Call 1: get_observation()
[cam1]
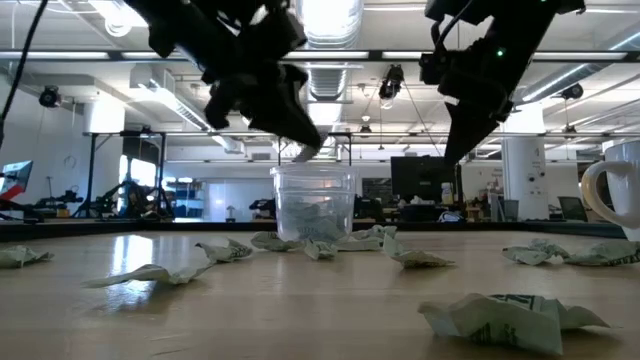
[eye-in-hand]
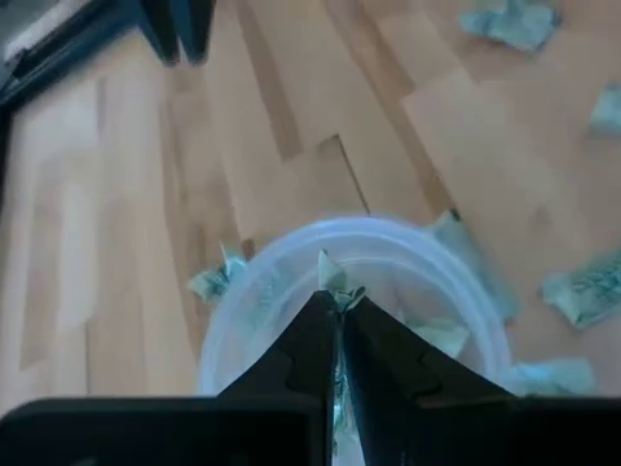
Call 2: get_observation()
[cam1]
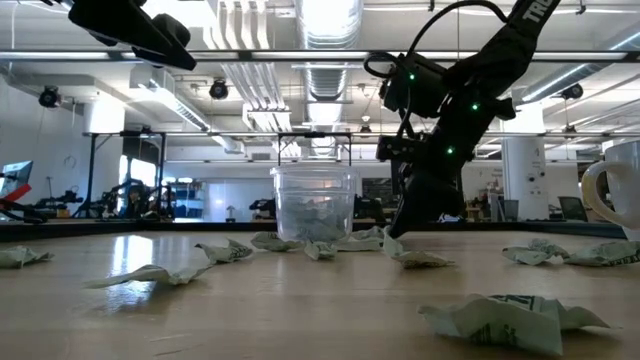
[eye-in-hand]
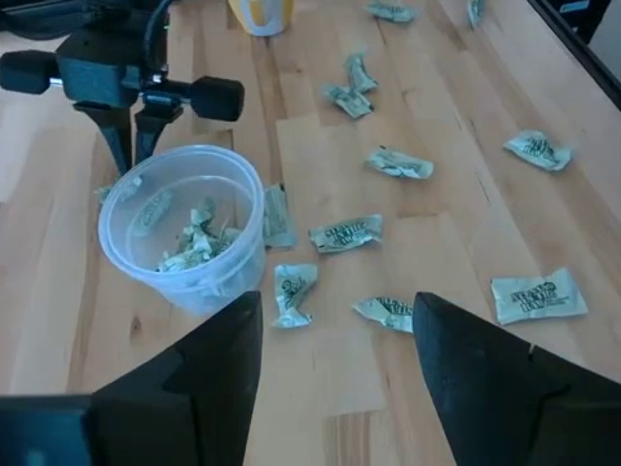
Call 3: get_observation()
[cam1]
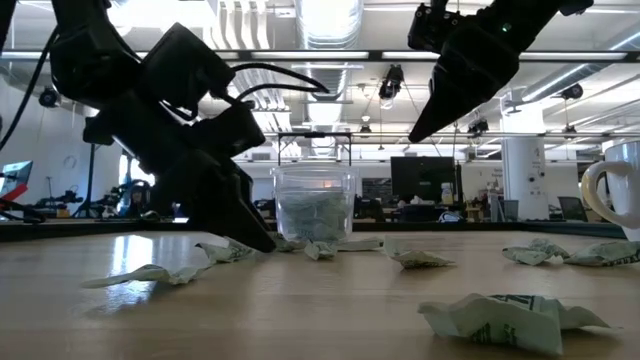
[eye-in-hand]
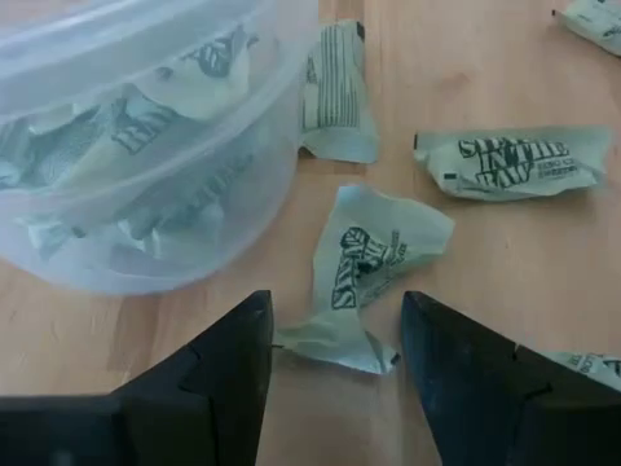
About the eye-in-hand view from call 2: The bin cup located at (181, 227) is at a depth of 12.8 inches.
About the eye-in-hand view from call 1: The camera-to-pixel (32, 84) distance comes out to 19.0 inches.
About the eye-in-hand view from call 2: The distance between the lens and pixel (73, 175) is 15.9 inches.
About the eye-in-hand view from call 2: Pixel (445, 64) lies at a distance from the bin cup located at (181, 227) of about 12.8 inches.
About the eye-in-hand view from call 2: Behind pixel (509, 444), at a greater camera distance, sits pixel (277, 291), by 9.7 inches.
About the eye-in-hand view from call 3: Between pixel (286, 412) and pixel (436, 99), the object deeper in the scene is pixel (436, 99).
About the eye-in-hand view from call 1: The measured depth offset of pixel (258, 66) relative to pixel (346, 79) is 1.8 inches.
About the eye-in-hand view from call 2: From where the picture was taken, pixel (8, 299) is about 13.1 inches away.
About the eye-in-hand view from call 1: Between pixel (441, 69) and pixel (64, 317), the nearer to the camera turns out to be pixel (441, 69).
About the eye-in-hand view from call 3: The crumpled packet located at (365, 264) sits 4.4 inches from the camera.
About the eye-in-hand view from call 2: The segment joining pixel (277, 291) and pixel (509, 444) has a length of 10.0 inches.
